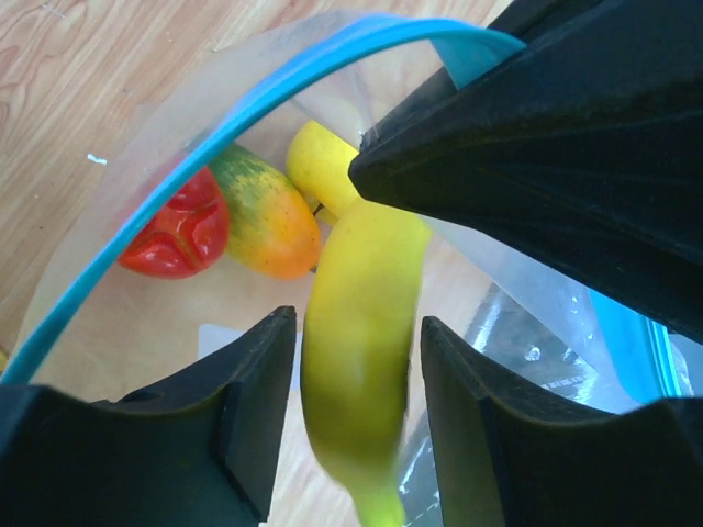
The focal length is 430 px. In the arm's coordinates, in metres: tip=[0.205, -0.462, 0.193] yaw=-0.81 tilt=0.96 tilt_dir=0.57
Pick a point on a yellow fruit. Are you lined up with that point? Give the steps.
Yellow fruit: at (315, 176)
Going straight down, the gripper lands at: (356, 320)
Offset right in the image ≈ 0.002 m
Offset up in the image ≈ 0.081 m
Image right, in the arm's axes = (cos(yaw), sin(yaw)) = (cos(-0.81), sin(-0.81)) = (0.689, -0.724)
Image up, in the arm's axes = (-sin(yaw), cos(yaw)) = (0.724, 0.689)
Move = offset right × image right + offset up × image up = 0.002 × (0.689, -0.724) + 0.081 × (0.724, 0.689) = (0.060, 0.054) m
Target = tip + move = (0.205, -0.462) + (0.060, 0.054) = (0.265, -0.408) m
Length of the move = √(0.060² + 0.054²) = 0.081 m
Lined up (within 0.02 m)? 0.081 ≥ 0.02, so no
